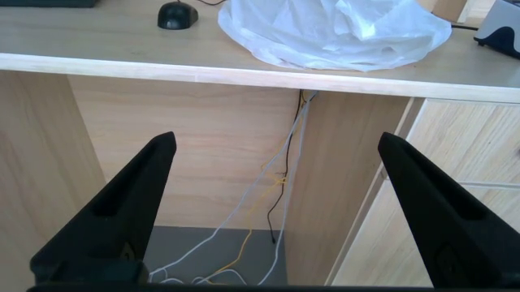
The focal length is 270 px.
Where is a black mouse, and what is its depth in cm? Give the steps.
Location: (177, 17)
Edges: (158, 15), (197, 15)
Span in the image = 197 - 158 = 39 px
Physical span: about 6.4 cm
Depth = focal length * physical span / span in the image = 270 * 6.4 / 39 = 44.3 cm
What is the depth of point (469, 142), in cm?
34.1
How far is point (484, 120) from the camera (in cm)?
31.9
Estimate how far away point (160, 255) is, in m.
1.109
